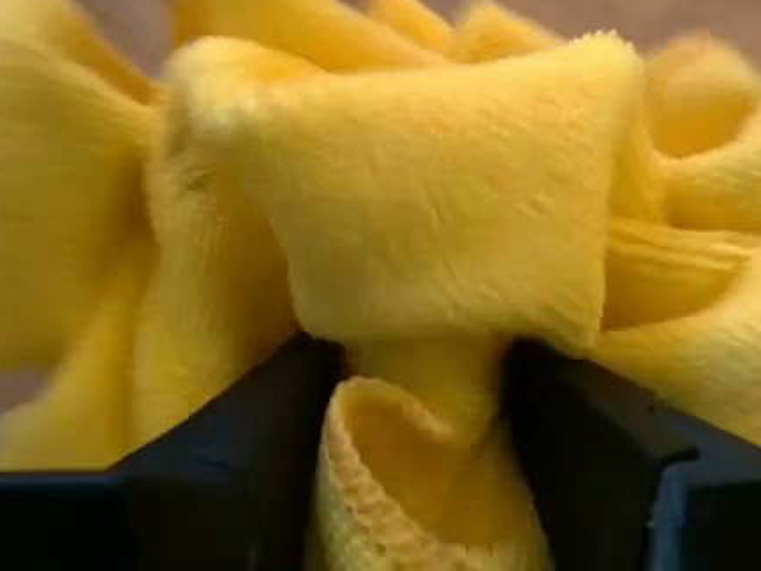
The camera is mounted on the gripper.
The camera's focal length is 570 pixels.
**Question:** How far are the fingers' ends from the yellow towel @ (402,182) (inches)?
**Answer:** 1.7

